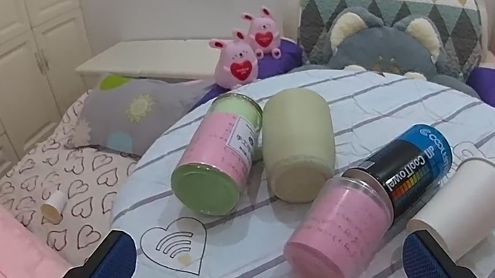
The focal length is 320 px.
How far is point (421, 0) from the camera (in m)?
0.98
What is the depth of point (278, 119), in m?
0.33
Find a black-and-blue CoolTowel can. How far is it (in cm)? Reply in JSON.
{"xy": [411, 170], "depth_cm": 26.2}
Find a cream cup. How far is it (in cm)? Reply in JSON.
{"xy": [298, 152], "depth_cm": 29.3}
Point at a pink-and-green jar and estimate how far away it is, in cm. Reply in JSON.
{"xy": [217, 162], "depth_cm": 27.8}
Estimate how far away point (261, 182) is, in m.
0.34
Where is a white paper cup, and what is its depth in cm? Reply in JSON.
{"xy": [464, 204], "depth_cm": 22.1}
